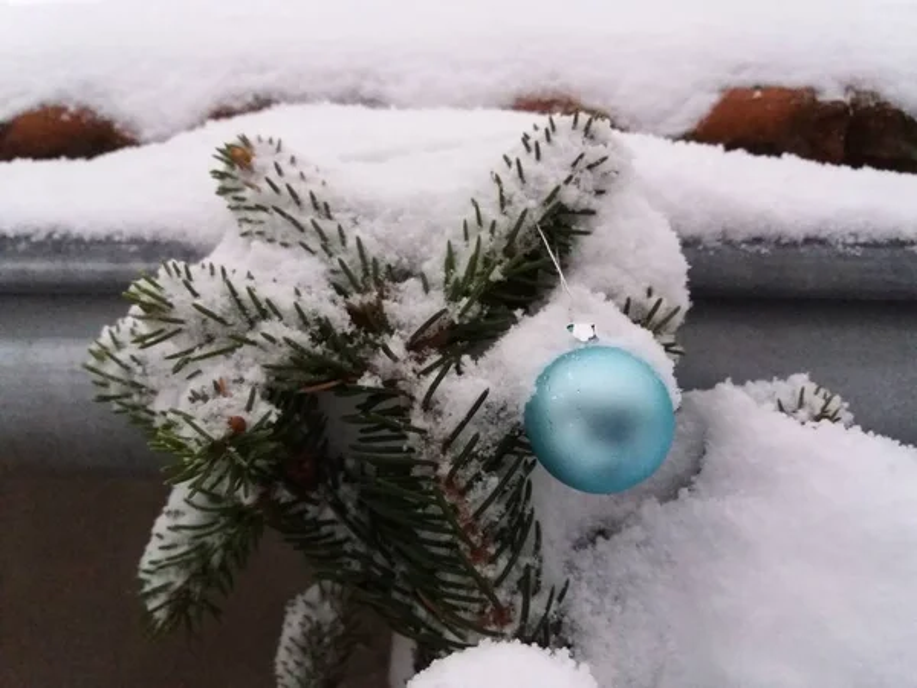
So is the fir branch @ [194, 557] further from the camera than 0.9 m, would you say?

no

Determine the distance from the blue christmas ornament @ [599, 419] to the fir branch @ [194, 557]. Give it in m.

0.198 m

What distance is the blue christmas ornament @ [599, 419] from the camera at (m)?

0.463 m

